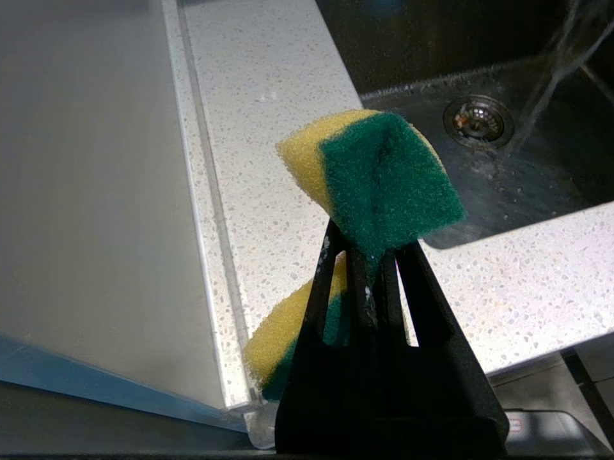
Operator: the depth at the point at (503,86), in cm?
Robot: 71.0 cm
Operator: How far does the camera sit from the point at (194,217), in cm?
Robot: 31.3 cm
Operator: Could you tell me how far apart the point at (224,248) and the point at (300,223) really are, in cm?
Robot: 7.1 cm
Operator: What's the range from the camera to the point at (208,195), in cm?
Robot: 32.6 cm
